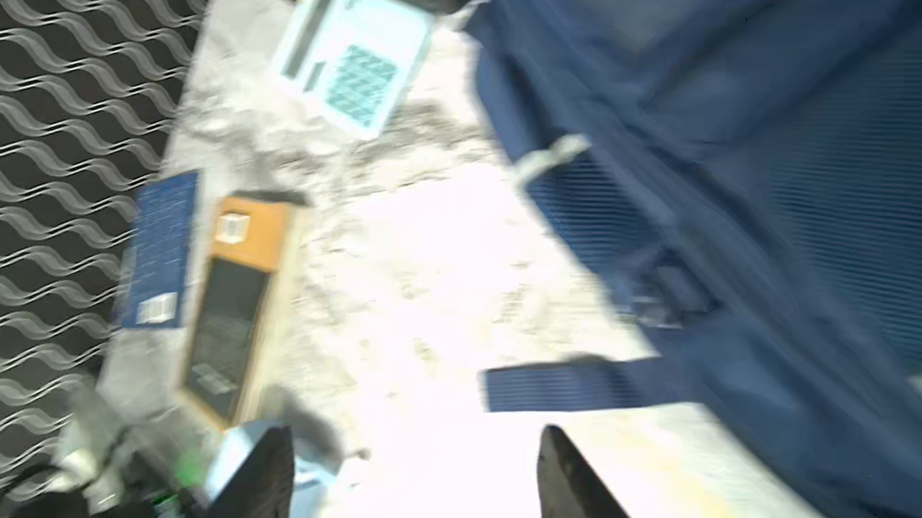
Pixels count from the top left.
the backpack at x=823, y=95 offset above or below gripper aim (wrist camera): 32 millimeters up.
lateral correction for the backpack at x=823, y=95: Right.
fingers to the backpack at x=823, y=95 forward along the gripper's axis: 138 millimeters.
